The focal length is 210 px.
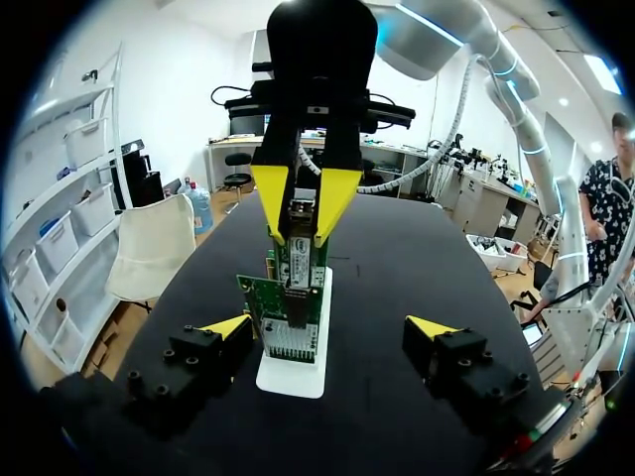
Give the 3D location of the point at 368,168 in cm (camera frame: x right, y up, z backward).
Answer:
(45.3, 81.9, -216.0)

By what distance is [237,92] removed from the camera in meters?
2.438

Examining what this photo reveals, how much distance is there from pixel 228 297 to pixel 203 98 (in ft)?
9.444

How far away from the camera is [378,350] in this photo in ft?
0.822

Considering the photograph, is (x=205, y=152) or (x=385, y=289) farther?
(x=205, y=152)

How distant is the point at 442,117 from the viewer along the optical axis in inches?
90.64

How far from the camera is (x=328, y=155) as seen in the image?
0.131 m

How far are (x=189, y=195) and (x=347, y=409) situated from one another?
2025mm

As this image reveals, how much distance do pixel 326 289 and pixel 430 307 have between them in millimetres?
182

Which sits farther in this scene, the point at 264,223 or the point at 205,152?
the point at 205,152

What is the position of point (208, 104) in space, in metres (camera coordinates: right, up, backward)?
(-1.588, 1.852, -2.008)

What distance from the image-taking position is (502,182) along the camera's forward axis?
1964 mm

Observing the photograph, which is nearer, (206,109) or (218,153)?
(206,109)

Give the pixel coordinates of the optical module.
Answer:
(301, 210)

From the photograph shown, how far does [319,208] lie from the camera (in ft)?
0.405

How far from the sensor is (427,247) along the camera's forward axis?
471 millimetres

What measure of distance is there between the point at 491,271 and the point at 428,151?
5.349 ft

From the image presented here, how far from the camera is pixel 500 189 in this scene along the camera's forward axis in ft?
4.648
